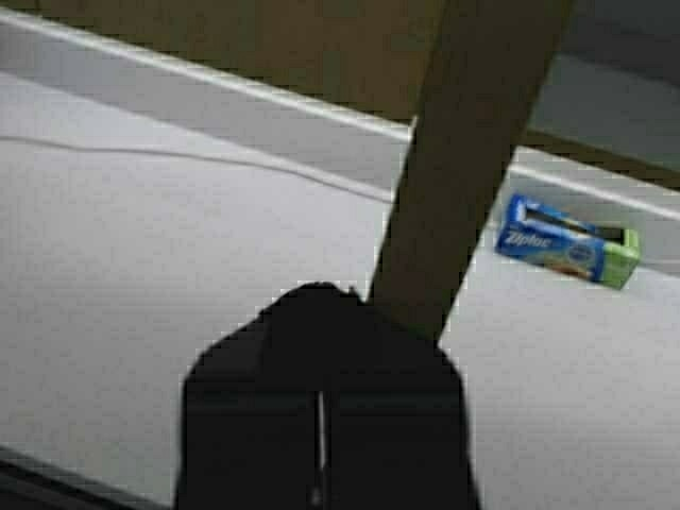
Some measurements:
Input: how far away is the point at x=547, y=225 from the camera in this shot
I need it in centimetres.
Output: approx. 94.0 centimetres
